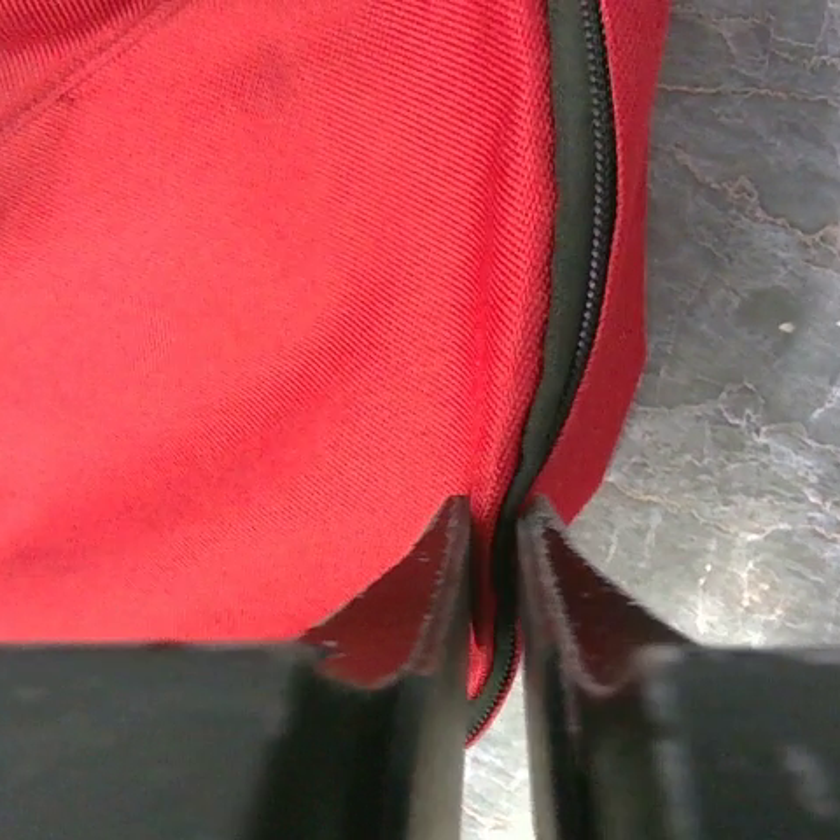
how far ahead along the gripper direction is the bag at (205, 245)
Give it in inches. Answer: Approx. 2.7 inches.
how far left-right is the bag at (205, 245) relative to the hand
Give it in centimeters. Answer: Estimate: 7.1 centimeters left.
